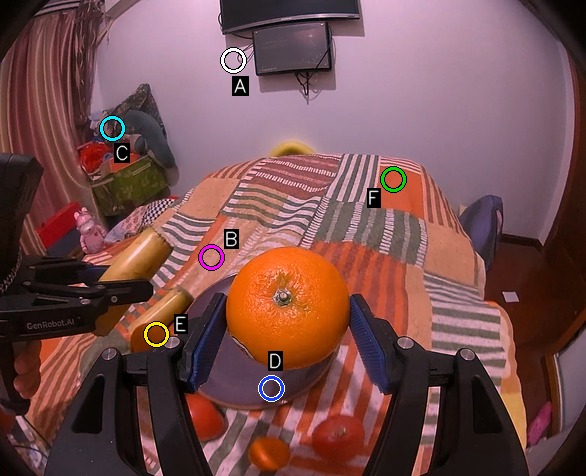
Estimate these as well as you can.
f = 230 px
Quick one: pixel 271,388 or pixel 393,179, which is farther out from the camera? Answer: pixel 393,179
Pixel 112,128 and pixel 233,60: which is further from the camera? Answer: pixel 112,128
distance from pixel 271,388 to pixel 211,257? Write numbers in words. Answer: twenty-four centimetres
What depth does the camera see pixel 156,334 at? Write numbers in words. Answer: twenty-one centimetres
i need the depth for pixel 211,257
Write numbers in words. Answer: thirty-seven centimetres
